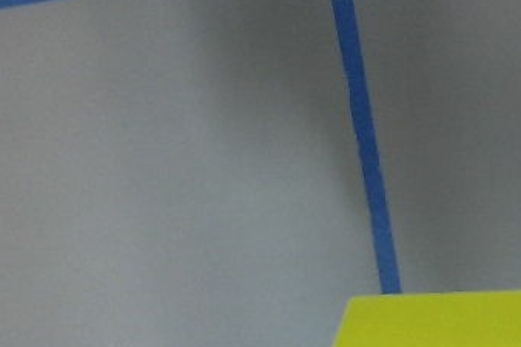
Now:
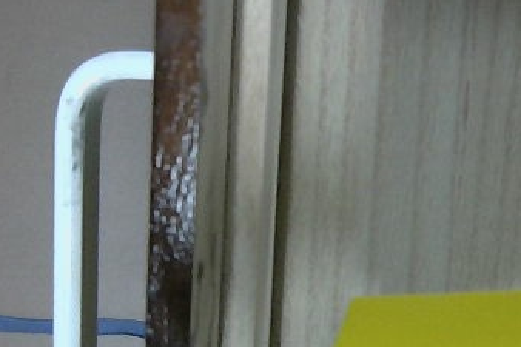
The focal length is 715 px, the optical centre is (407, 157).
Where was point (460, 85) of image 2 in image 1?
out of view
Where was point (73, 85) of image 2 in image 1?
out of view
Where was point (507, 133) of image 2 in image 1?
out of view
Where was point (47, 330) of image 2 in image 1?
out of view
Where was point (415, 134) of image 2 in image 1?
out of view
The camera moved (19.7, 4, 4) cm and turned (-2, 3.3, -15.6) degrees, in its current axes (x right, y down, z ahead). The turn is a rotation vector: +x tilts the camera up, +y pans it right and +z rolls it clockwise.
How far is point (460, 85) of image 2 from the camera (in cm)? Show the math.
In image 1: out of view, so can't triangulate
Depth by eye ≈ 21.6 cm
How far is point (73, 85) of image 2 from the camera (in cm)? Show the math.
In image 1: out of view, so can't triangulate
Depth by eye ≈ 17.8 cm
